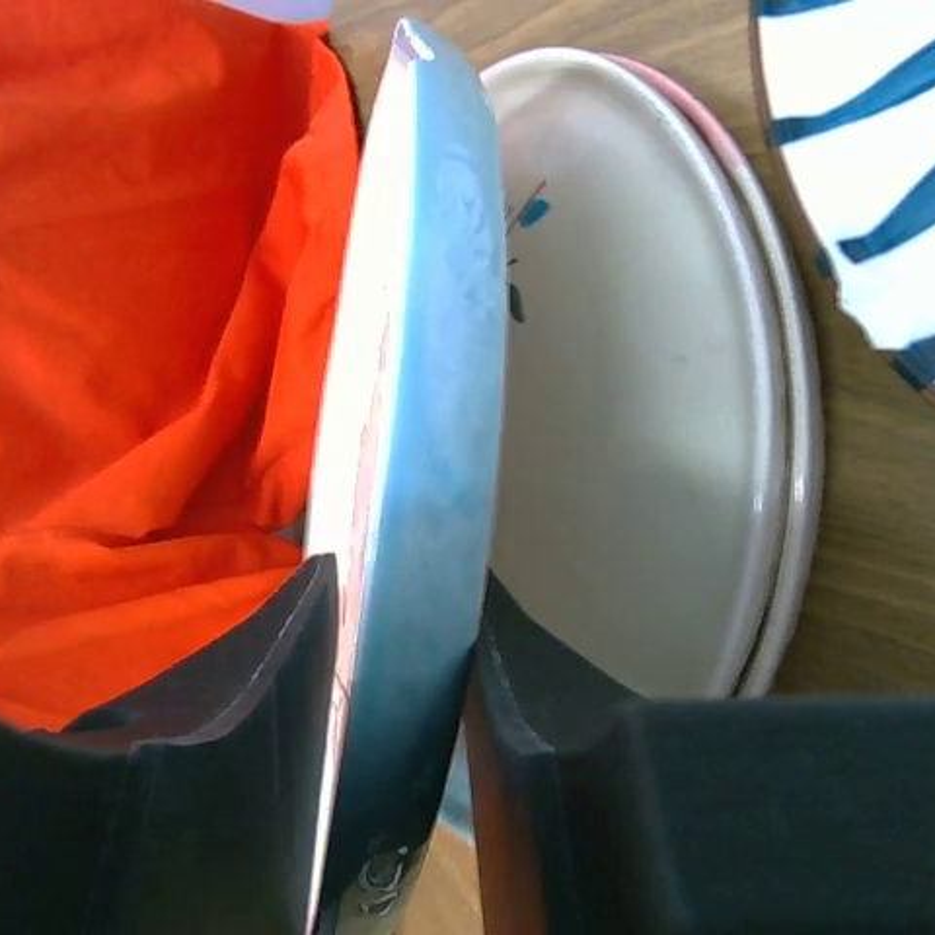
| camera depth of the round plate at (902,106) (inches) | 5 |
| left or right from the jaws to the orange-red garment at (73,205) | left |
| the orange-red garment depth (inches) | 12 |
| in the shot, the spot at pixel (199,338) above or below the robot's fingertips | above |
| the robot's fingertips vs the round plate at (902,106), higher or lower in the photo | lower |
